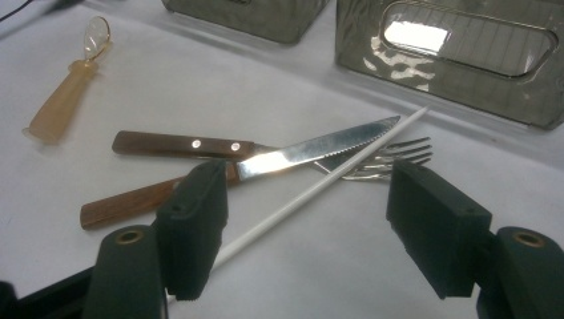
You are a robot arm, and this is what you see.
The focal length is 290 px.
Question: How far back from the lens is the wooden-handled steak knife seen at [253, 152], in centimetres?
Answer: It's roughly 18.3 cm from the lens.

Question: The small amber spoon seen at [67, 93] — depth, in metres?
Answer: Roughly 0.227 m from the viewpoint.

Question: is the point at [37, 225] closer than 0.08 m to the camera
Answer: nope

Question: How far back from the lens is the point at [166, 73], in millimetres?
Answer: I'd estimate 241 mm.

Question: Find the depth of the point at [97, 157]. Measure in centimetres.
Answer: The camera is 20.3 cm from the point at [97, 157].

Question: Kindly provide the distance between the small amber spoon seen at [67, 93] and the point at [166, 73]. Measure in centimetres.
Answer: Roughly 7.8 cm in a straight line.

